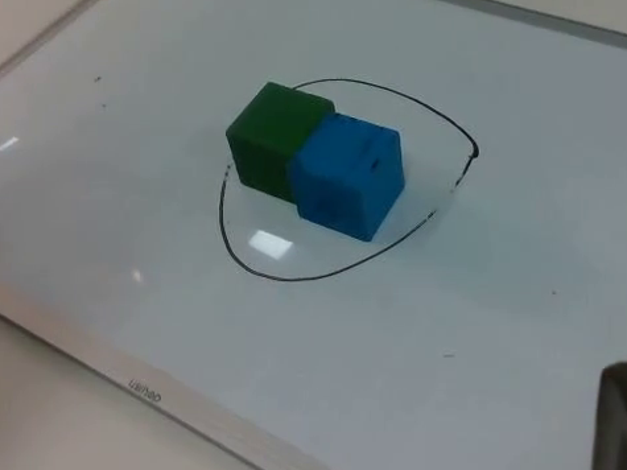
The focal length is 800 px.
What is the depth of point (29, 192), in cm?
53.9
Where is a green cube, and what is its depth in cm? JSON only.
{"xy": [269, 131], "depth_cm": 47.6}
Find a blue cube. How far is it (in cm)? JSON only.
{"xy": [346, 172], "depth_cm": 45.0}
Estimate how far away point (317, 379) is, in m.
0.43
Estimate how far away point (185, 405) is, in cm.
42.4
